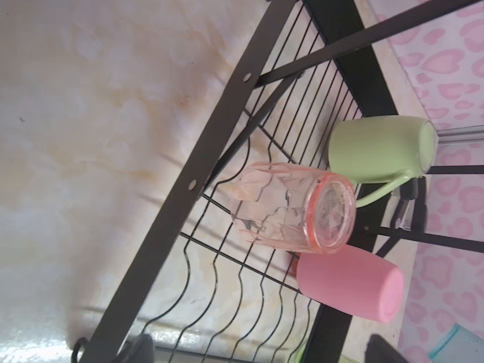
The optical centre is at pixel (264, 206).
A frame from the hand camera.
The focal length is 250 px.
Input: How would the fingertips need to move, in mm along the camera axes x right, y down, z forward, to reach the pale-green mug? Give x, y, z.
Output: 147, -116, 192
